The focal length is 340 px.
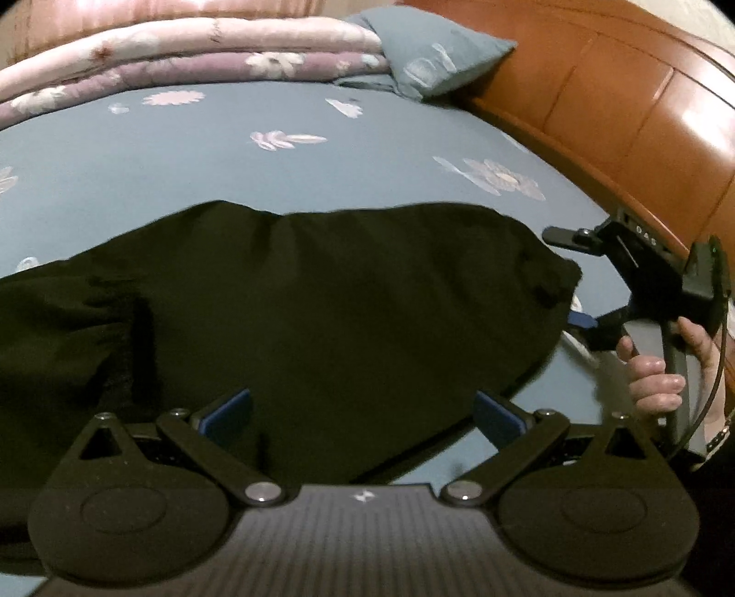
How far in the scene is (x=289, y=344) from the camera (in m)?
0.215

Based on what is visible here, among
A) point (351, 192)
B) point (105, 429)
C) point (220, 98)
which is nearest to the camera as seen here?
point (105, 429)

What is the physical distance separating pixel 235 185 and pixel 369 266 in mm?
202

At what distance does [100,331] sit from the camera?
0.154 metres

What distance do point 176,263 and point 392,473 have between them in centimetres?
21.3

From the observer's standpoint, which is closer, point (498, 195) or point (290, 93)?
point (498, 195)

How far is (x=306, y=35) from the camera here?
77.0 cm

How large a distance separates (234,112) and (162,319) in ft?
1.753

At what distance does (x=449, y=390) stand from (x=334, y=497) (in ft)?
0.567

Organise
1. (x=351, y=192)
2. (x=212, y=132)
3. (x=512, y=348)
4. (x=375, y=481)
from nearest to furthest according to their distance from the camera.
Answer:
(x=375, y=481)
(x=512, y=348)
(x=351, y=192)
(x=212, y=132)

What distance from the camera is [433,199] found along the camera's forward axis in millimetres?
434

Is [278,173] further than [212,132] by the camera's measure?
No

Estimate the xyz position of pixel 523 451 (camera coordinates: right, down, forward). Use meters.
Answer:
(0.041, 0.036, 0.076)

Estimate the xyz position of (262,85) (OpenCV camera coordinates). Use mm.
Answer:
(-279, -609, 752)

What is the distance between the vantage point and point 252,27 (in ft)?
2.256

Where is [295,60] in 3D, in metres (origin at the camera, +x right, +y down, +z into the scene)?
(-0.205, -0.732, 0.794)

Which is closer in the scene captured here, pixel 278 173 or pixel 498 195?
pixel 278 173

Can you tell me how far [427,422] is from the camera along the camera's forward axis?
20.3 cm

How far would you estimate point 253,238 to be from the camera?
0.907 feet

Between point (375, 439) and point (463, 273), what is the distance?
16.8 centimetres

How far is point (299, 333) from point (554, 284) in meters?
0.242

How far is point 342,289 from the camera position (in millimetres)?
259

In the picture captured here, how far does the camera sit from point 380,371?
0.220 metres
